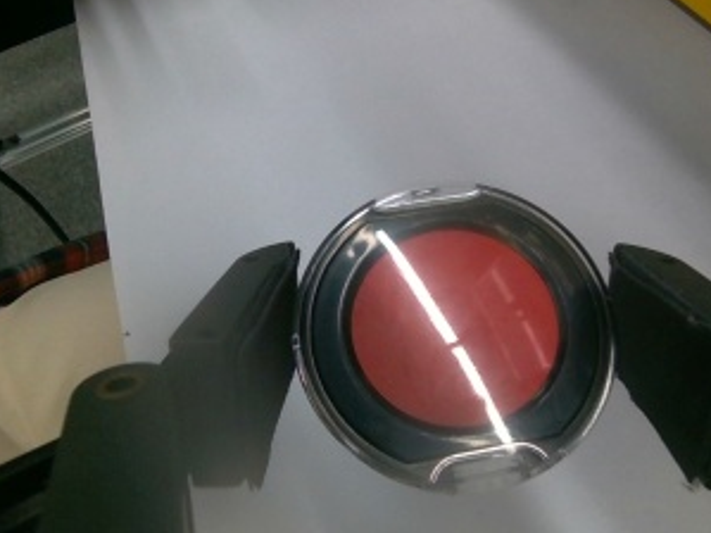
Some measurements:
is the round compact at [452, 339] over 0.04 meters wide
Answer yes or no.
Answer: Yes
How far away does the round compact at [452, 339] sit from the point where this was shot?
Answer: 9.4 centimeters
